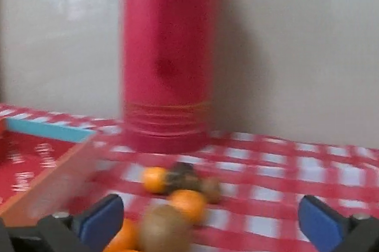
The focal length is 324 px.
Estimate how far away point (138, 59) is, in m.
0.441
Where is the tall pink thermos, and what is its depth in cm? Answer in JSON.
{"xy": [171, 33], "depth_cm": 40.2}
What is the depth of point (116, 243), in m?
0.247
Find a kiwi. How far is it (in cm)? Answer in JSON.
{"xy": [166, 236], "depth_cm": 24.3}
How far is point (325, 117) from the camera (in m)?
0.565
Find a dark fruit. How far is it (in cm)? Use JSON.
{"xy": [182, 174], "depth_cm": 36.2}
